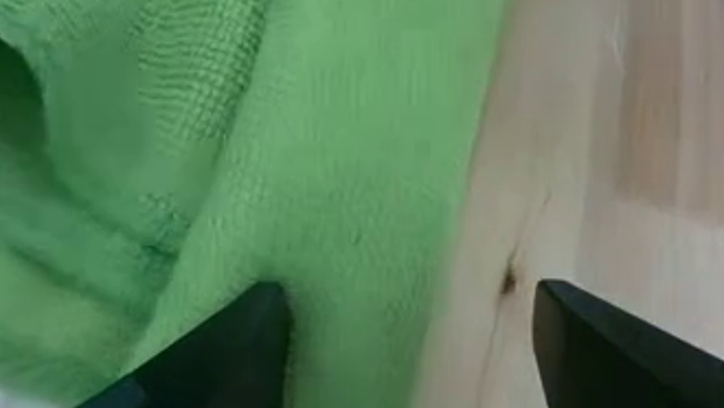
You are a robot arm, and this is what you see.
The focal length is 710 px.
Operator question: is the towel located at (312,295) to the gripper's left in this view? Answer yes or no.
yes
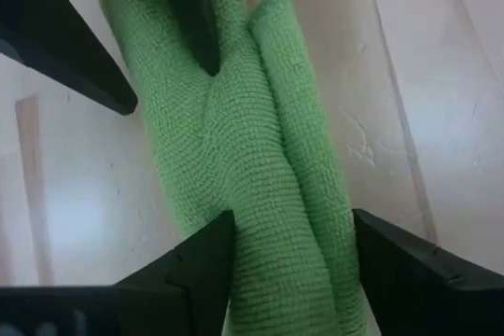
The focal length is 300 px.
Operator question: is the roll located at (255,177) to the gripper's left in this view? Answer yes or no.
yes
